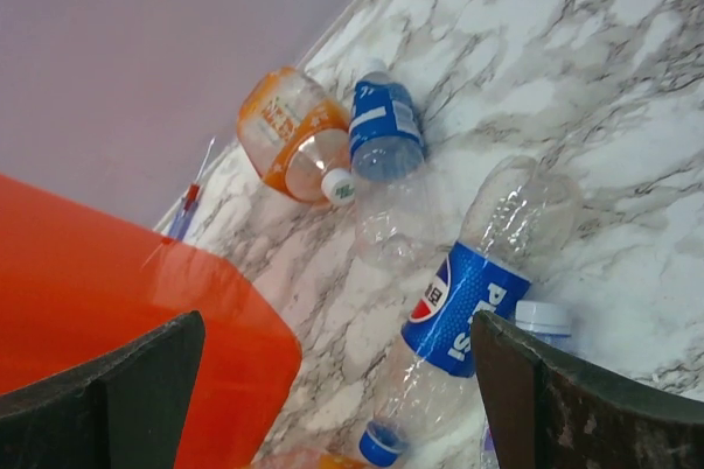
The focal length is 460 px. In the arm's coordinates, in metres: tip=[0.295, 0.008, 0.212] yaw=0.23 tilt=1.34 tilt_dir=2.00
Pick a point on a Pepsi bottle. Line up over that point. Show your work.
Pepsi bottle: pixel (521, 217)
Going straight down, the gripper lands at: (554, 381)
Gap right in the picture ≈ -0.002 m
Gap up in the picture ≈ 0.116 m
Picture right, in the arm's axes = (cos(yaw), sin(yaw)) = (cos(0.23), sin(0.23)) = (0.974, 0.228)
Picture up, in the arm's axes = (-sin(yaw), cos(yaw)) = (-0.228, 0.974)
Move = gap right · picture right + gap up · picture up = -0.002 · (0.974, 0.228) + 0.116 · (-0.228, 0.974) = (-0.028, 0.113) m
Goal = tip + move = (0.295, 0.008) + (-0.028, 0.113) = (0.267, 0.121) m
Length of the move = √((-0.028)² + 0.113²) = 0.116 m
Lined up before moving (within 0.02 m)? 0.116 ≥ 0.02, so no
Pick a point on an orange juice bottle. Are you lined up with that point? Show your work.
Orange juice bottle: pixel (293, 127)
Going straight down, the gripper lands at: (554, 381)
Gap right in the picture ≈ -0.179 m
Gap up in the picture ≈ 0.253 m
Picture right, in the arm's axes = (cos(yaw), sin(yaw)) = (cos(0.23), sin(0.23)) = (0.974, 0.228)
Picture up, in the arm's axes = (-sin(yaw), cos(yaw)) = (-0.228, 0.974)
Move = gap right · picture right + gap up · picture up = -0.179 · (0.974, 0.228) + 0.253 · (-0.228, 0.974) = (-0.232, 0.206) m
Goal = tip + move = (0.295, 0.008) + (-0.232, 0.206) = (0.063, 0.214) m
Length of the move = √((-0.232)² + 0.206²) = 0.310 m
Lined up (within 0.02 m)? 0.310 ≥ 0.02, so no
